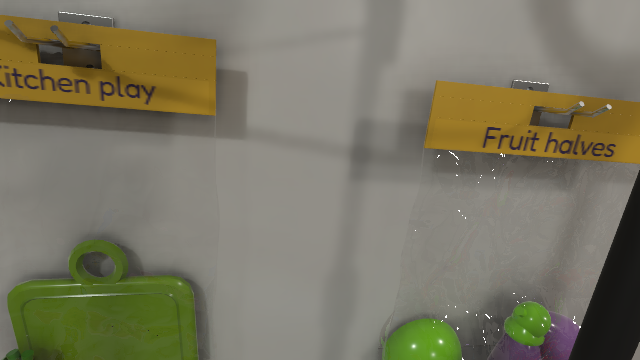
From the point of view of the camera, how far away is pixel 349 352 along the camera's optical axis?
0.317 metres

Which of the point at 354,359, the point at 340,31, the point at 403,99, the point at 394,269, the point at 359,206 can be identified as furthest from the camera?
the point at 354,359

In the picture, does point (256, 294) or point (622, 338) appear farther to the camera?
point (256, 294)

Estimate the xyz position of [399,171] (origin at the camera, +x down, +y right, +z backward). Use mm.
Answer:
(-7, 65, -270)

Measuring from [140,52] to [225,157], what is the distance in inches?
3.37

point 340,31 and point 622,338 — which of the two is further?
point 340,31

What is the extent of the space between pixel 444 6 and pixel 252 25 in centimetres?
13.7

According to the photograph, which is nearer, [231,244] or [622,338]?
[622,338]

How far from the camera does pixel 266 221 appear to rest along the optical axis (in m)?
0.267

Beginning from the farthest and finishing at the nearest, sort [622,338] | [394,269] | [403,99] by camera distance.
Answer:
[394,269]
[403,99]
[622,338]

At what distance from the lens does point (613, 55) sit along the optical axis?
26.6 cm

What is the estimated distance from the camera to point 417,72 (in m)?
0.249

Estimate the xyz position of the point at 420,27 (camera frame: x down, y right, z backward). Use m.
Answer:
(-0.110, 0.073, -0.240)

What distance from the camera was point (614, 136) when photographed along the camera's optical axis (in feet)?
0.826

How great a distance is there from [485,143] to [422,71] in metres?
0.070

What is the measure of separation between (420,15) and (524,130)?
112 millimetres

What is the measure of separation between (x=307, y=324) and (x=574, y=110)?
0.263 metres

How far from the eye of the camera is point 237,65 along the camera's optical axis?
23.1 cm

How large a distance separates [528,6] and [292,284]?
0.935ft

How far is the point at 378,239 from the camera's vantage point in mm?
286

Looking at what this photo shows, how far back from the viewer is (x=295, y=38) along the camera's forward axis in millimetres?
231

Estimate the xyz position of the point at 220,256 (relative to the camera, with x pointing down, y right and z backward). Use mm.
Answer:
(62, -81, -271)

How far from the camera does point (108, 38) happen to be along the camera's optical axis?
7.68 inches
